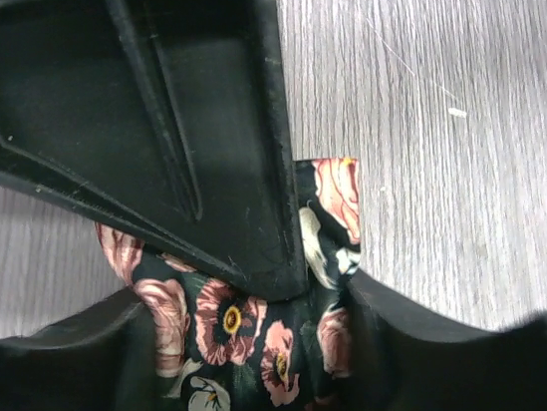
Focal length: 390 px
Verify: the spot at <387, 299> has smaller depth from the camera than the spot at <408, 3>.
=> Yes.
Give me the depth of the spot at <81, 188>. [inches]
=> 3.0 inches.
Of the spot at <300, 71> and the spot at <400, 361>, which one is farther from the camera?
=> The spot at <300, 71>.
